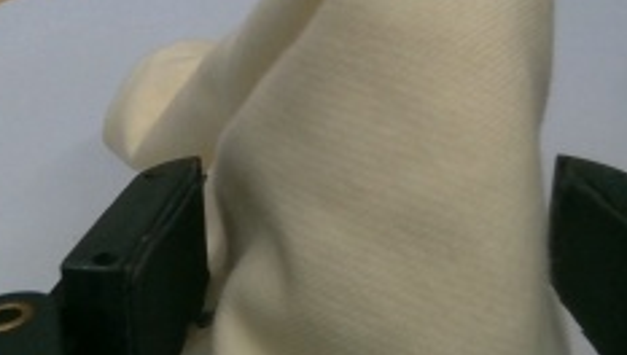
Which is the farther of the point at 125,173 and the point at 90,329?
the point at 125,173

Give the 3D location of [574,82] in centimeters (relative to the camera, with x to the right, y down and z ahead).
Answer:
(12.9, -4.7, 28.7)

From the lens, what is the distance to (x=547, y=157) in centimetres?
25.7

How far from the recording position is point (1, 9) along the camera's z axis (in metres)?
0.329

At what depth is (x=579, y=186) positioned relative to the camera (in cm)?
9.0

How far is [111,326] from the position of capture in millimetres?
69

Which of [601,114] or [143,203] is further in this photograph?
[601,114]

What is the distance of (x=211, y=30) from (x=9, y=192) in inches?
5.18

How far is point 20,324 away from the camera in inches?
2.62

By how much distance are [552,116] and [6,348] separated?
0.852 feet

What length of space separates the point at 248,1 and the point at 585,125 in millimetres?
190

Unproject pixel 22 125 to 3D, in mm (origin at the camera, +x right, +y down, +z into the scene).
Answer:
(-136, -25, 273)

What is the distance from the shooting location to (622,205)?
82mm

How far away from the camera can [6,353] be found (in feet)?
0.203

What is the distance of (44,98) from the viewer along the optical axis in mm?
284

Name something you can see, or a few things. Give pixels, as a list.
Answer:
- cloth (378, 286)

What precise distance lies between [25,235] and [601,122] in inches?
10.11
